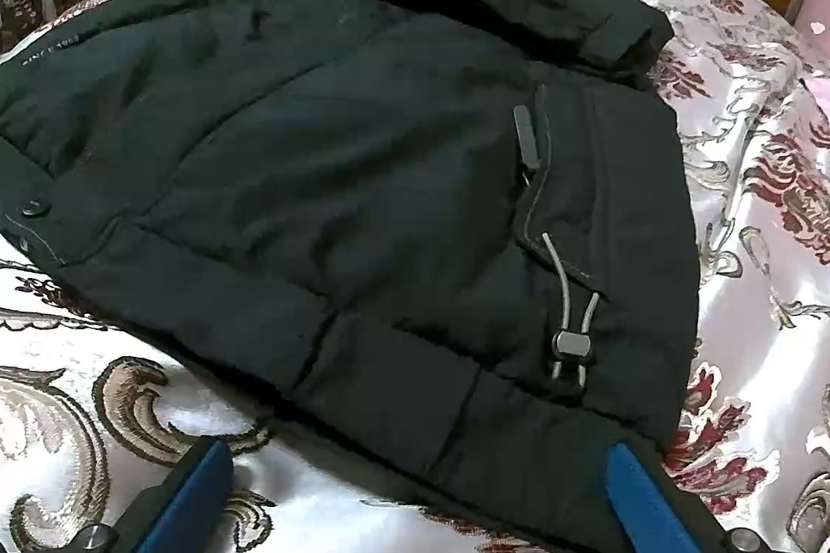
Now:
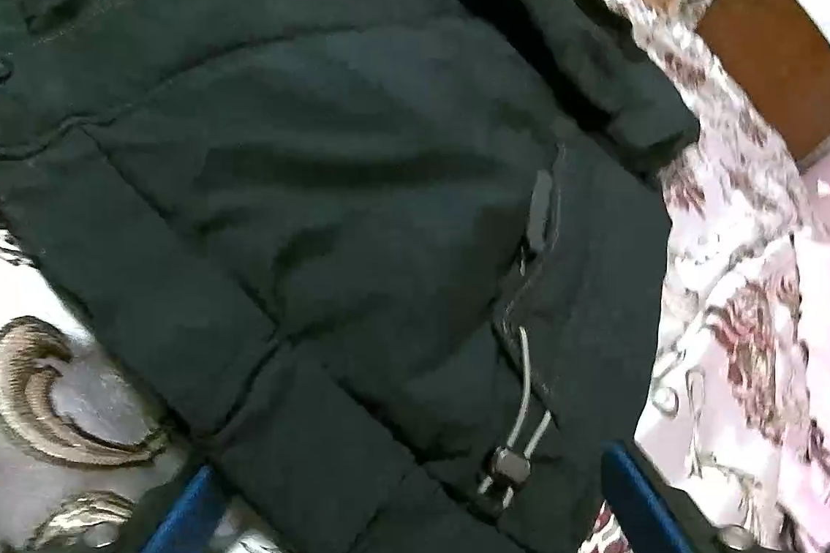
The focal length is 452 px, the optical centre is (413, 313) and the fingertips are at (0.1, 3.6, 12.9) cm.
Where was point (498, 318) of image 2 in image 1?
[519, 233]
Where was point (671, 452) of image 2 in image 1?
[751, 311]
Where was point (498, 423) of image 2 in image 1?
[542, 311]
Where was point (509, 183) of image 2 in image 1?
[489, 125]
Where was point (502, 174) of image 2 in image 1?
[480, 121]
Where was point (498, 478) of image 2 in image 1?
[564, 359]
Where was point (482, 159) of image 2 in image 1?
[457, 116]
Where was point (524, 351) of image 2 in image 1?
[550, 249]
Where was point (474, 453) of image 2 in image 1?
[532, 344]
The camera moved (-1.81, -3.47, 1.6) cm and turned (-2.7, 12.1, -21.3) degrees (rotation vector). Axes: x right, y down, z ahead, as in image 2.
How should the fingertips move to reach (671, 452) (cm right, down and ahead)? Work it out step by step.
In image 1: (751, 311)
Lens distortion: large, but it has little effect on this depth
Without the rotation = (751, 311) rotated by (2.7, -12.1, 21.3) degrees = (606, 384)
Shift in y = 384 - 452 = -68 px
Pixels from centre = 384 - 313 = 71 px
Depth = (focal length * move down - pixels from centre * move ahead) / shift = (452 * (-3.47) - 71 * 1.6) / (-68) = (-1568.44 - 113.6) / (-68) = -1682.04 / (-68) = 24.7 cm
Right of the camera ≈ 16.7 cm
Down from the camera ≈ 9.0 cm
From the fingertips = (right, down, depth) - fingertips = (16.7, 9.0, 24.7) - (0.1, 3.6, 12.9) = (16.6, 5.4, 11.8) cm
Between the fingers? no
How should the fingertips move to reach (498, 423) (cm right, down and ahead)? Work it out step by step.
In image 1: (542, 311)
Lens distortion: small
Without the rotation = (542, 311) rotated by (2.7, -12.1, 21.3) degrees = (441, 319)
Shift in y = 319 - 423 = -104 px
Pixels from centre = 319 - 313 = 6 px
Depth = (focal length * move down - pixels from centre * move ahead) / shift = (452 * (-3.47) - 6 * 1.6) / (-104) = (-1568.44 - 9.6) / (-104) = -1578.04 / (-104) = 15.2 cm
Right of the camera ≈ 3.0 cm
Down from the camera ≈ 3.8 cm
From the fingertips = (right, down, depth) - fingertips = (3.0, 3.8, 15.2) - (0.1, 3.6, 12.9) = (2.9, 0.2, 2.3) cm
Between the fingers? no
